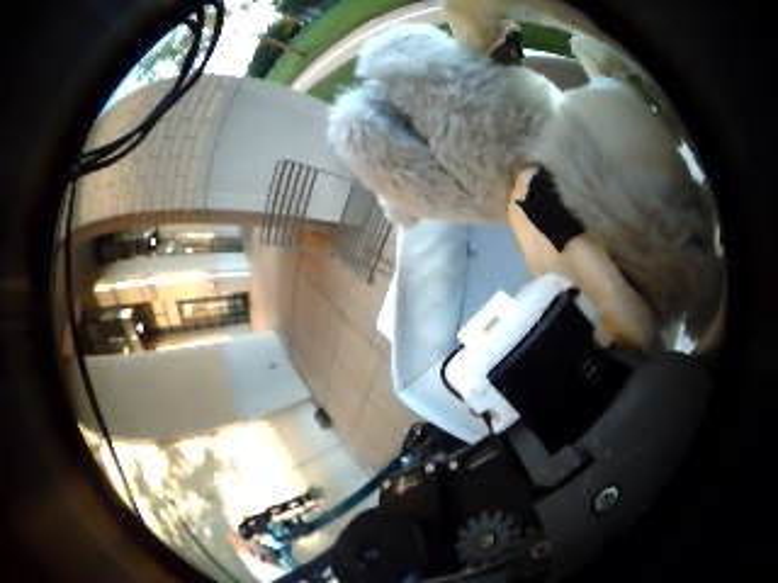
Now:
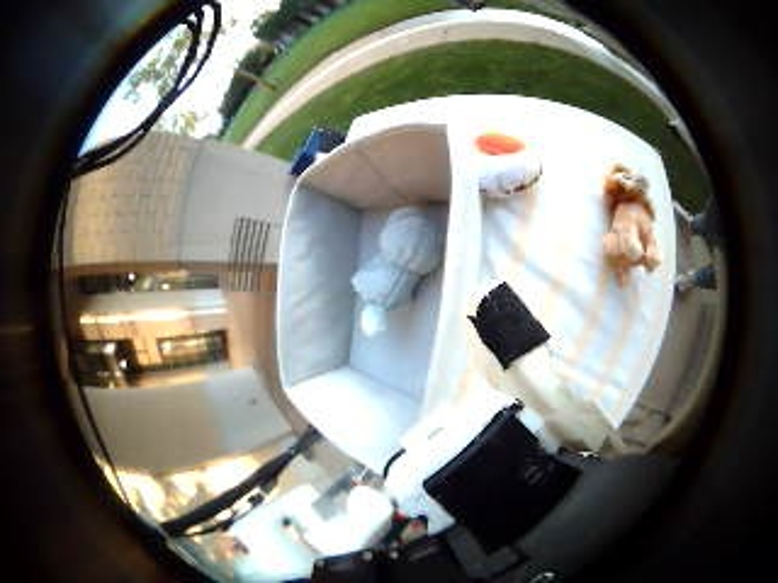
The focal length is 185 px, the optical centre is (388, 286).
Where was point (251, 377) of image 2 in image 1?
[272, 340]
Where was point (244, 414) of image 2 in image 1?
[262, 377]
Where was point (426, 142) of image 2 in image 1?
out of view
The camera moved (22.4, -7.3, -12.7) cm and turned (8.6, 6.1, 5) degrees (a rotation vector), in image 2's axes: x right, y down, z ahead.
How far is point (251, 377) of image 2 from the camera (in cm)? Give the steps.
Same point in image 1: (272, 340)
Lens distortion: too large to triangulate
Depth ≈ 327.5 cm
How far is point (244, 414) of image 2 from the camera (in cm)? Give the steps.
Same point in image 1: (262, 377)
Lens distortion: too large to triangulate
Depth ≈ 240.0 cm
